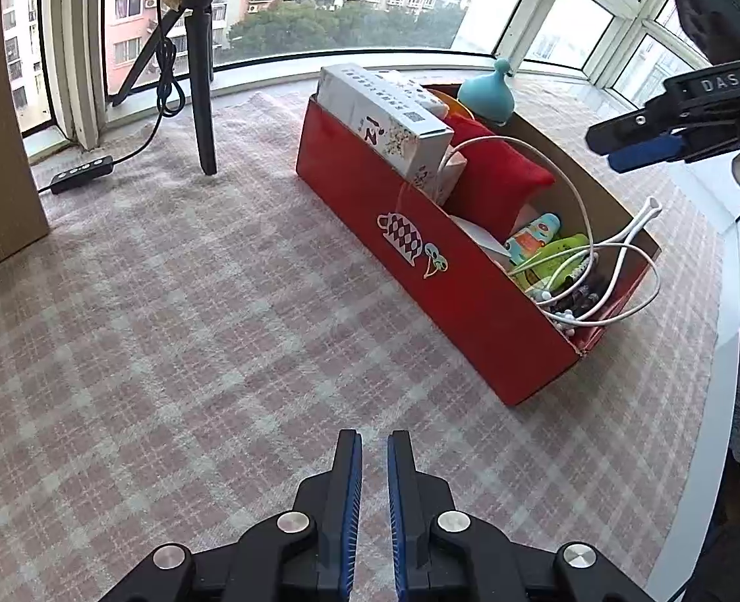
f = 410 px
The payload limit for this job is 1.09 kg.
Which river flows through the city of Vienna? The Danube
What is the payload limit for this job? 1.09 kg
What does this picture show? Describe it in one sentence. A gripper points toward a red box full of assorted items on a plaid cloth, with windows and buildings behind it.
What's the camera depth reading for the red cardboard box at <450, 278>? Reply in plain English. Roughly 28.5 centimeters.
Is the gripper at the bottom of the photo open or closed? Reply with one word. Open
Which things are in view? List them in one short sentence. There is a red box holding a white carton, a red cushion-like item, a blue rounded object and white cables, plus black stand legs, a black cord, a plaid cloth and two black grippers.
